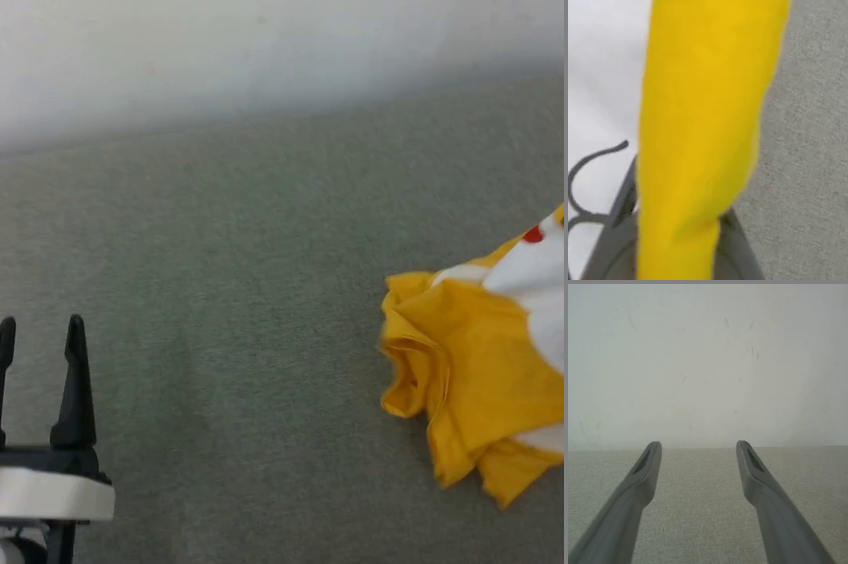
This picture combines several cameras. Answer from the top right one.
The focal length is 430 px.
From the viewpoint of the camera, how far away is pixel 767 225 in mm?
249

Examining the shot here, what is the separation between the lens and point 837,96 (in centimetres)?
29.5

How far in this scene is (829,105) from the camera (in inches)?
11.41

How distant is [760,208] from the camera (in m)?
0.25

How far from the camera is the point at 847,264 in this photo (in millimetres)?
268

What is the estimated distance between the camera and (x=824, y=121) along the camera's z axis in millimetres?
284

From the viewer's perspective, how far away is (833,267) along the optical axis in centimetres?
26.3

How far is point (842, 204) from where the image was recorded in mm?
276

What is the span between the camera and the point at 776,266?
0.809ft
